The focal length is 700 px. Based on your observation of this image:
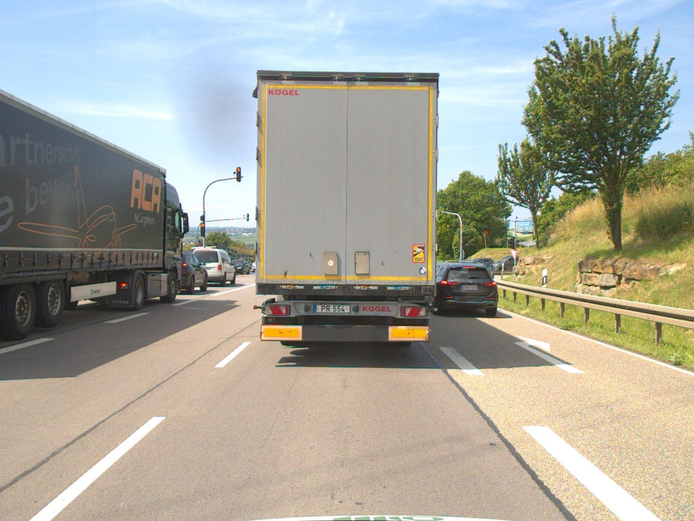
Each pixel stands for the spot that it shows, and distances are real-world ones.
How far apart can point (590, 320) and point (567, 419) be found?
11001 mm

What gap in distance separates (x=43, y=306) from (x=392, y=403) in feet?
27.6

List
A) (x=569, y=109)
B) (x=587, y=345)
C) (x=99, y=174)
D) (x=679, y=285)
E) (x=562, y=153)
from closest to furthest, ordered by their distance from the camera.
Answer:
1. (x=587, y=345)
2. (x=99, y=174)
3. (x=679, y=285)
4. (x=569, y=109)
5. (x=562, y=153)

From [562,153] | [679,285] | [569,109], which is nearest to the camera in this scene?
[679,285]

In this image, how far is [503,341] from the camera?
13.5m

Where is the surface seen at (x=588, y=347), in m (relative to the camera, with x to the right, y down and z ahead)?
(4.37, 1.51, 12.66)

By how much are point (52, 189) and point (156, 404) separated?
7.54 m

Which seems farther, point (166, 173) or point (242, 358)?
point (166, 173)

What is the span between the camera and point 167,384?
8.38 metres

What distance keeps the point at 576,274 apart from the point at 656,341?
1273 cm

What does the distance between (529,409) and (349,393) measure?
207 cm

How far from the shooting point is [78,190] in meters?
14.5

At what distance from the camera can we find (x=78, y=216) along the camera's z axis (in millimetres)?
14464

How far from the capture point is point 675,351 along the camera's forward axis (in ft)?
38.1

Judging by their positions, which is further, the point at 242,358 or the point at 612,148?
the point at 612,148

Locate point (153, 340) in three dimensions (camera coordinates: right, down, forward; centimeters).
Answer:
(-348, 138, 1265)

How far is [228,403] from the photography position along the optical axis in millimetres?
7440

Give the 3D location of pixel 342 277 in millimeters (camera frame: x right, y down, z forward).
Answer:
(-64, 226, 9635)

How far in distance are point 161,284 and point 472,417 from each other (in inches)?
630

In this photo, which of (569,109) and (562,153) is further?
(562,153)

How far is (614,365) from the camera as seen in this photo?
10.5 meters

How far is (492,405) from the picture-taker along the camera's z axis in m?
7.44

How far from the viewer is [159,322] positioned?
16.2 metres
